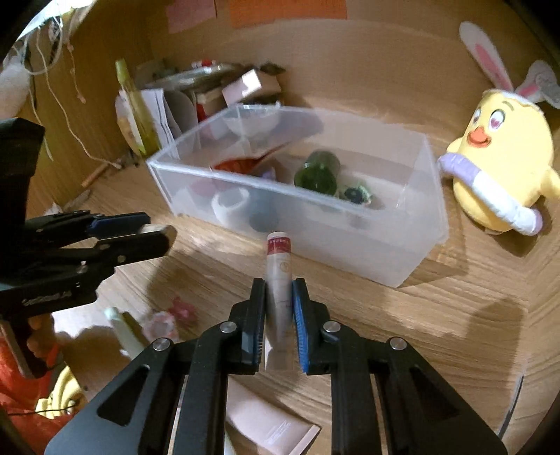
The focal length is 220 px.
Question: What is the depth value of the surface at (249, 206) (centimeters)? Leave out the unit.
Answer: 16.8

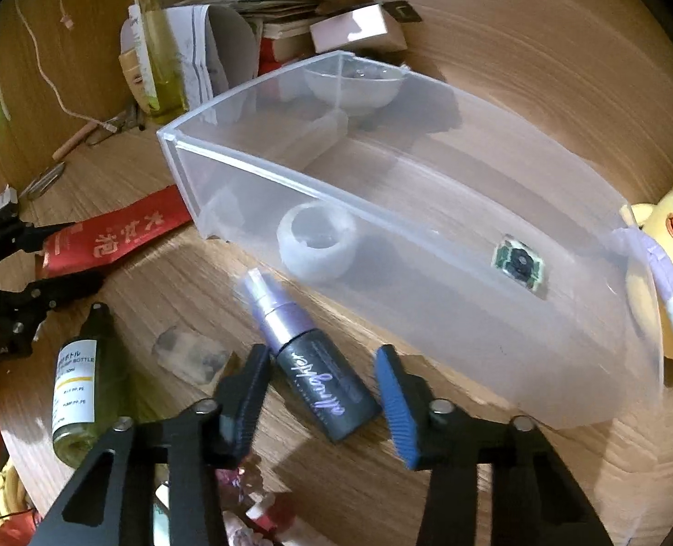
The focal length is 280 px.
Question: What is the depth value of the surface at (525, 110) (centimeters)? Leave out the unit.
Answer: 20.9

